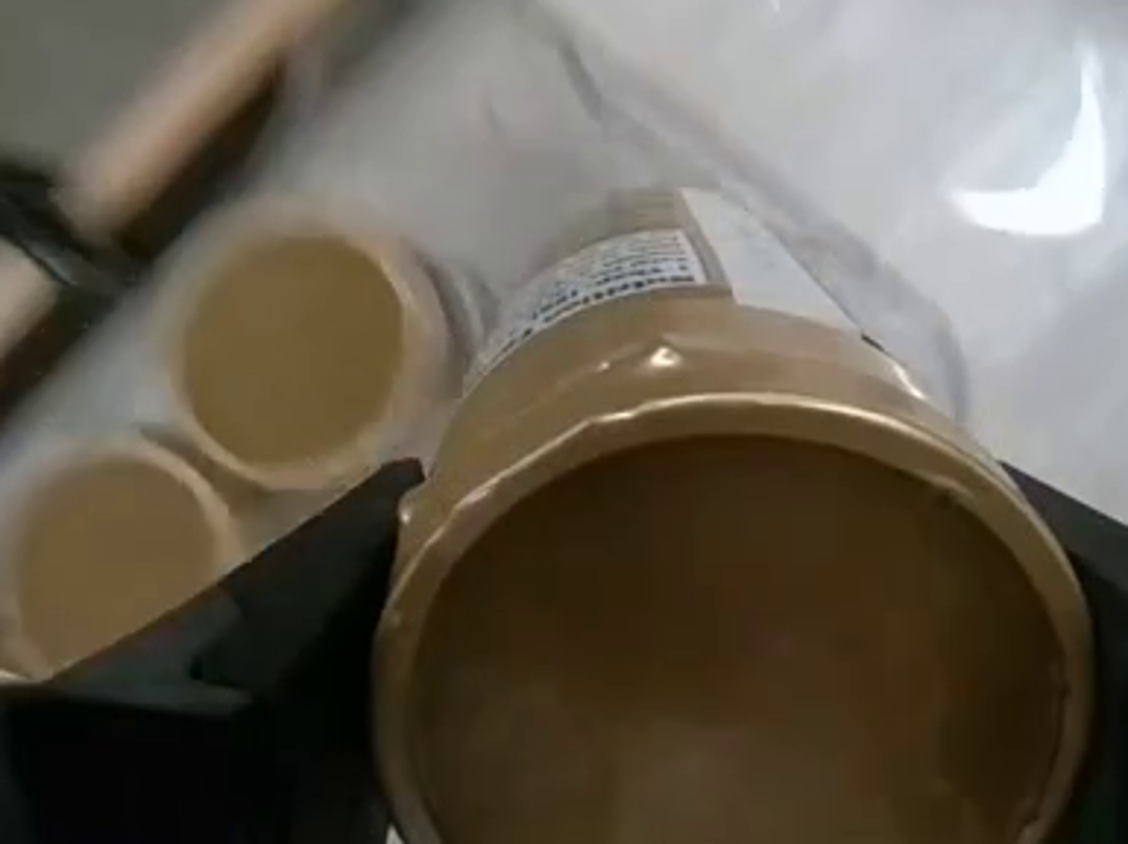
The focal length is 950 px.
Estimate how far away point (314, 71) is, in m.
0.313
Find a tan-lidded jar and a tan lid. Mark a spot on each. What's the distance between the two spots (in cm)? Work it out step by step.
Tan-lidded jar: at (306, 344), depth ≈ 20.6 cm
Tan lid: at (118, 540), depth ≈ 20.8 cm
Gap across the image ≈ 6.1 cm
Depth gap = 20.8 - 20.6 = 0.2 cm
Straight-line distance = √(gap across the image² + depth gap²) = √(6.1² + 0.2²) = 6.1 cm
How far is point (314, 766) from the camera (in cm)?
6.9
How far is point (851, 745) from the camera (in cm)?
8.5
